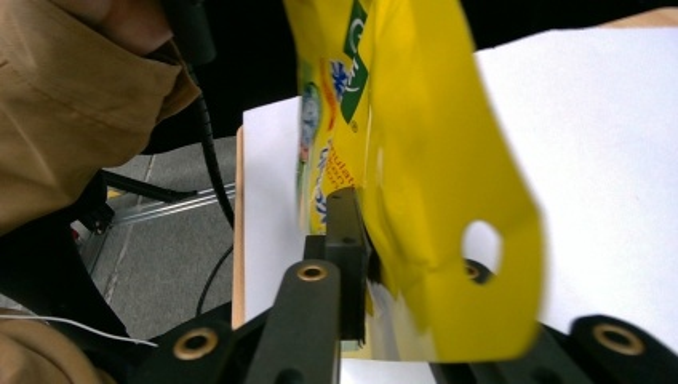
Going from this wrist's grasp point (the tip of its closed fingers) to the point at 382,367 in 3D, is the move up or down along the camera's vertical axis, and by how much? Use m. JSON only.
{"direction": "down", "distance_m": 0.093}

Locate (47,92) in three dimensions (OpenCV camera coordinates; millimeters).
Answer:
(-176, -60, 208)

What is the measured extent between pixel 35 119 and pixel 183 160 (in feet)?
4.664

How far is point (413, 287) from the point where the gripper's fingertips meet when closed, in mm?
39

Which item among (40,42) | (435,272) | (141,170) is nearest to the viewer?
(435,272)

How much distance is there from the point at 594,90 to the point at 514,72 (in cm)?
7.8

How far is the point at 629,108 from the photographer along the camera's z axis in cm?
30.8

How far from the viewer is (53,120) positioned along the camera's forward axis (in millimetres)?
219

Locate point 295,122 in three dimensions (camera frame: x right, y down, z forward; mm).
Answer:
(-48, -77, 384)

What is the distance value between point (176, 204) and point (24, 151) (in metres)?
1.201

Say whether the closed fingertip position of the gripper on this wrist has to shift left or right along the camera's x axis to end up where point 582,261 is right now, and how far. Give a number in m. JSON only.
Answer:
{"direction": "right", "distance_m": 0.146}

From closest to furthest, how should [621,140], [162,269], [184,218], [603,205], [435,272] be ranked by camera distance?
[435,272]
[603,205]
[621,140]
[162,269]
[184,218]

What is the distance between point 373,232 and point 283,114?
13.02 inches

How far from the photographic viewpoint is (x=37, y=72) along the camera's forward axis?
7.93 inches

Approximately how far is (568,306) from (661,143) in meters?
0.177

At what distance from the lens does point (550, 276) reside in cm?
21.6

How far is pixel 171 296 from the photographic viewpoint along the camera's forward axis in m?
1.061

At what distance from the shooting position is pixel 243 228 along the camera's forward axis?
0.961 feet

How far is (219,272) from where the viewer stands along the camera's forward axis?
3.576 feet

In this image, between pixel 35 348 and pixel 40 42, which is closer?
pixel 40 42

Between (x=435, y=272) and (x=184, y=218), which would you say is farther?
(x=184, y=218)

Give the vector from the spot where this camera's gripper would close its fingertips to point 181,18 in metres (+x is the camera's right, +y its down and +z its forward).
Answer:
(-0.106, -0.114, 0.101)

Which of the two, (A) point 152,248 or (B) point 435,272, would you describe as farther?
(A) point 152,248

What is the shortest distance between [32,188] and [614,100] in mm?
486

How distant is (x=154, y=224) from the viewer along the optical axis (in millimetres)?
1287

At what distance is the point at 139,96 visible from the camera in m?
0.238

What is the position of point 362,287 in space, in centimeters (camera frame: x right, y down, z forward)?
(0.5, 2.2, 8.1)
